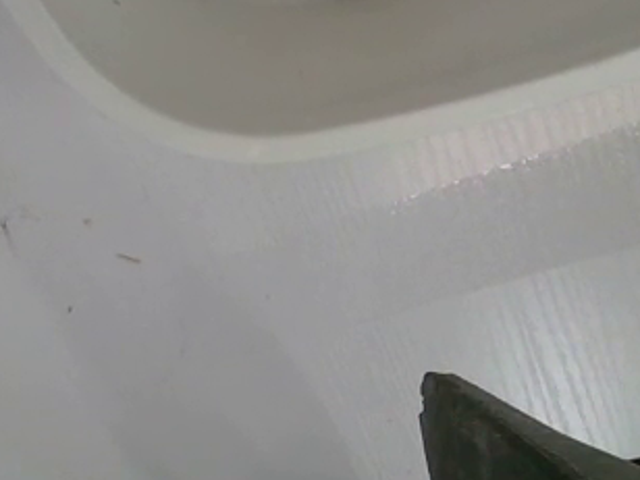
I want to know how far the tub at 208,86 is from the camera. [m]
0.204 m.
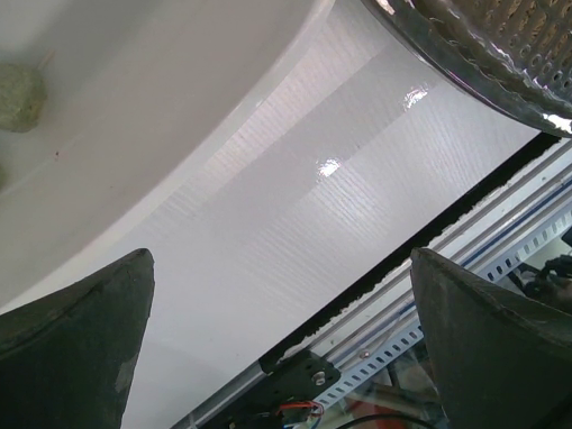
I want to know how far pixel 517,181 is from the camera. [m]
0.369 m.
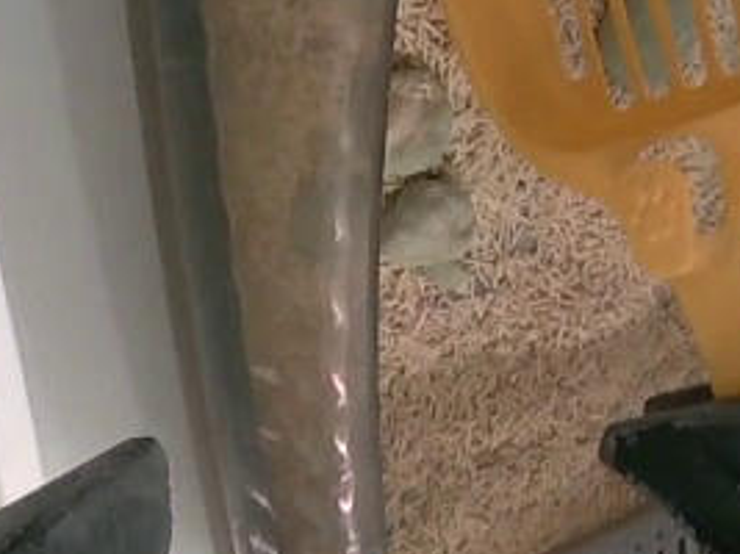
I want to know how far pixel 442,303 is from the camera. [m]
0.349 m.
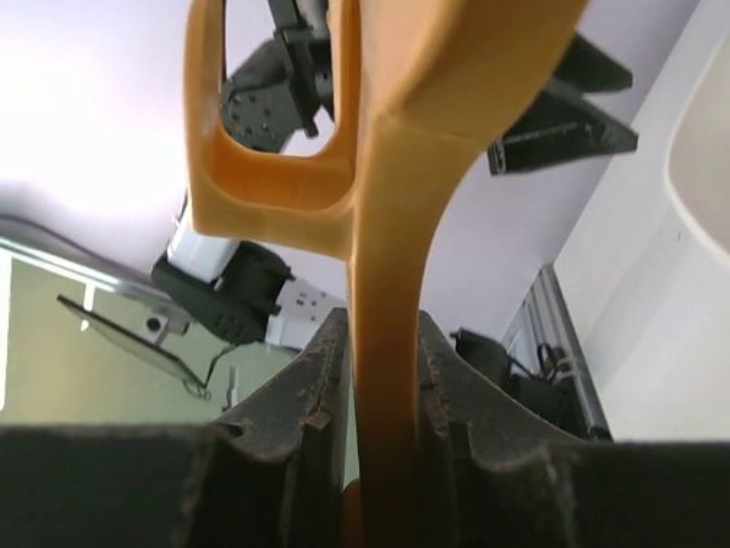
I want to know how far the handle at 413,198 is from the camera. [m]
0.077 m.
